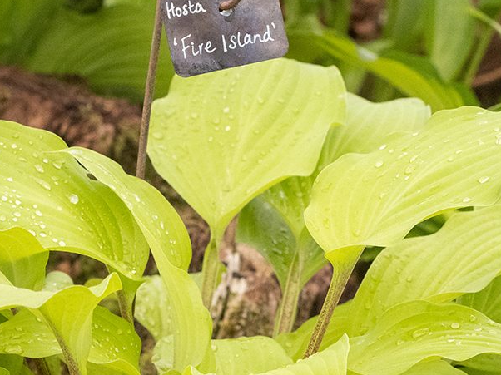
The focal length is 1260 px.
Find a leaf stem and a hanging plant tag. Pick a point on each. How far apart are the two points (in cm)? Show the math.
Leaf stem: at (332, 298), depth ≈ 75.8 cm
Hanging plant tag: at (224, 28), depth ≈ 75.5 cm
Gap across the image ≈ 17.4 cm
Depth gap = 75.8 − 75.5 = 0.3 cm
Straight-line distance = √(gap across the image² + depth gap²) = √(17.4² + 0.3²) = 17.4 cm
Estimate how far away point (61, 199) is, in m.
0.75
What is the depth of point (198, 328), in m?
0.72
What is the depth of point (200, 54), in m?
0.76
